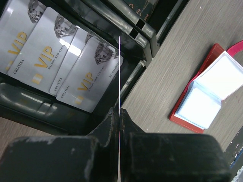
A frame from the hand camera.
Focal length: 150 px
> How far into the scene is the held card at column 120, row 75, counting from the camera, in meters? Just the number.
0.192
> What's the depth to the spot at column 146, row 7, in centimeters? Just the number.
19.6
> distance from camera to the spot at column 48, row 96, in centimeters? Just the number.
18.2
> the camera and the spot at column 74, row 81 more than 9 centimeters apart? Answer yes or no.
yes
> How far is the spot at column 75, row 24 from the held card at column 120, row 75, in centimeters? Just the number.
7.8
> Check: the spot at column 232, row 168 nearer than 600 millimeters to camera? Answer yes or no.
yes
